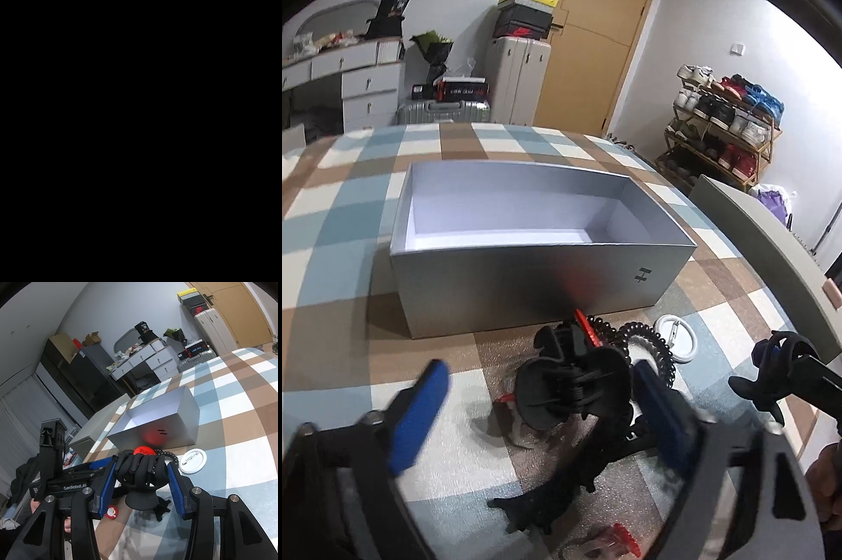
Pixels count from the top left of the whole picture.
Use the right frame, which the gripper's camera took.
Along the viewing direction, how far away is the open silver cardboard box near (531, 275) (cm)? Roughly 12.8 cm.
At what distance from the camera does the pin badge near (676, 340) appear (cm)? I'd estimate 18.8 cm.
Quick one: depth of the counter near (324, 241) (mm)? It's about 155 mm away.
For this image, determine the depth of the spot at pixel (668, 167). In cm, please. Estimated at 150.5 cm.
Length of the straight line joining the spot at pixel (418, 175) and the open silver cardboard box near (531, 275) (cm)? It's about 11.1 cm.
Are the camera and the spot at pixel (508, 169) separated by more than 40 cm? no
